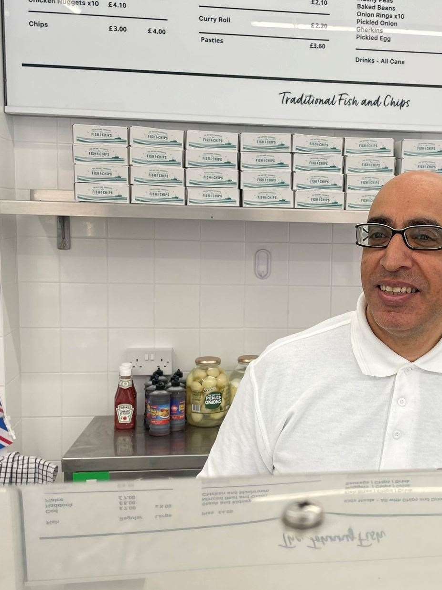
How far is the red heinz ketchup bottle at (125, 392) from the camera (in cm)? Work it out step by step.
Opposite edges: (125, 362), (125, 430)
Real size: about 25.2 cm
Size in the image = 430 - 362 = 68 px
Focal length: about 630 px
Depth = focal length * real size / size in the image = 630 * 25.2 / 68 = 233.5 cm
